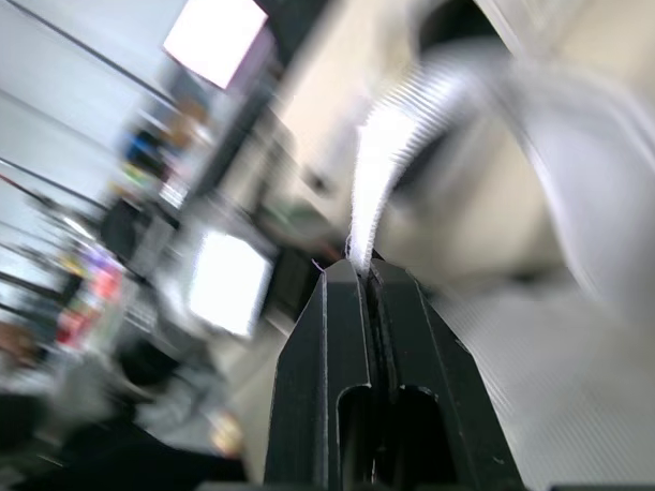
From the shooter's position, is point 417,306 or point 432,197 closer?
point 417,306

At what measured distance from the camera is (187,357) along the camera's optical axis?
1.004ft

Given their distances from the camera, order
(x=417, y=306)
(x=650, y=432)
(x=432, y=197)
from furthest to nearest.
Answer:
(x=432, y=197)
(x=650, y=432)
(x=417, y=306)

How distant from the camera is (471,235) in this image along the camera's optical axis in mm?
226

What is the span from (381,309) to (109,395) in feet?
1.017

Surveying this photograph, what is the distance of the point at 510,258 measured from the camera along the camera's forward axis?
20.1 cm

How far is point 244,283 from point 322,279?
7.3 centimetres

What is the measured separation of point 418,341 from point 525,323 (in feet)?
0.442

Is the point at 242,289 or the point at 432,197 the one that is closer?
the point at 242,289

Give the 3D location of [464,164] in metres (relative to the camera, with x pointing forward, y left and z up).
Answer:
(0.247, -0.081, 0.048)

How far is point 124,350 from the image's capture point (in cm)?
29.8

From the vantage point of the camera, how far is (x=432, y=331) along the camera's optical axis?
6.7 cm

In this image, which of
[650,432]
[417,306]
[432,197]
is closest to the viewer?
[417,306]

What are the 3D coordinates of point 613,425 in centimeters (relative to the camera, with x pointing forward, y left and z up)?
(13.9, -9.8, -6.1)

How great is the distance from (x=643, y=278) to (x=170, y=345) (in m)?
0.269

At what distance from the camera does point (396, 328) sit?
0.067 m

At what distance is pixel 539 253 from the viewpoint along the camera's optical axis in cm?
18.9

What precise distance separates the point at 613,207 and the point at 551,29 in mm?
153

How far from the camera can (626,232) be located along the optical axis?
12.9 cm

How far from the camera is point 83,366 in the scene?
0.312 m

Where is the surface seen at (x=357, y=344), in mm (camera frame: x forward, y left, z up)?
(63, -4, -15)
